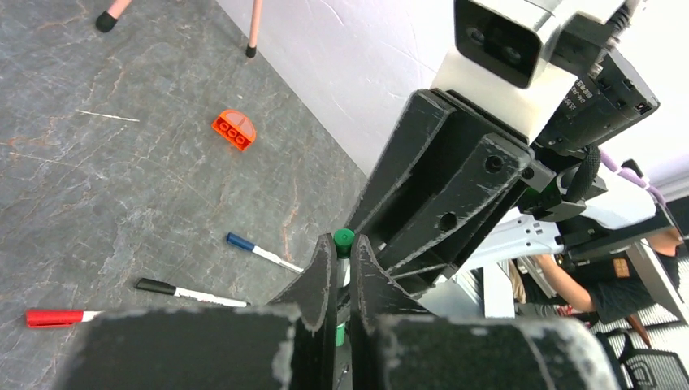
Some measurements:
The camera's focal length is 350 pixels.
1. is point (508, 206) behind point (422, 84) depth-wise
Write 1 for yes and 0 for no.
0
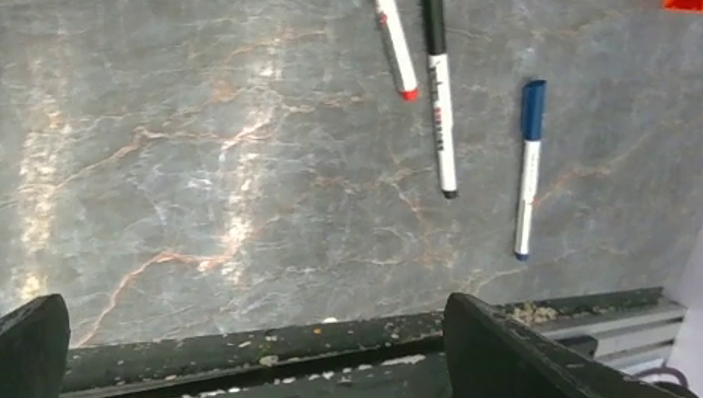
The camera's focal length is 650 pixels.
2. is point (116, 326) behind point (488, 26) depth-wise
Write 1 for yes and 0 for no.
0
